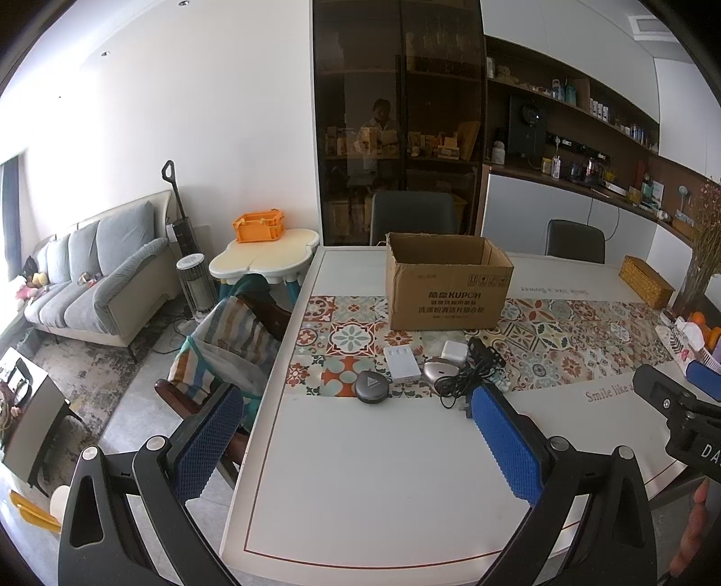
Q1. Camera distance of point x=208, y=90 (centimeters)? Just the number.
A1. 120.1

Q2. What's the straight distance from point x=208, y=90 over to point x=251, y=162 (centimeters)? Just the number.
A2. 65.1

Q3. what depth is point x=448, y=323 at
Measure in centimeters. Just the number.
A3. 52.9

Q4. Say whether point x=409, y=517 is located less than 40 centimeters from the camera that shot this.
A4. Yes.

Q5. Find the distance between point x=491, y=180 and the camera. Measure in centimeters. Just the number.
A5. 111.4

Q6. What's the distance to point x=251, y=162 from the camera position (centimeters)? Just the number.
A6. 151.5

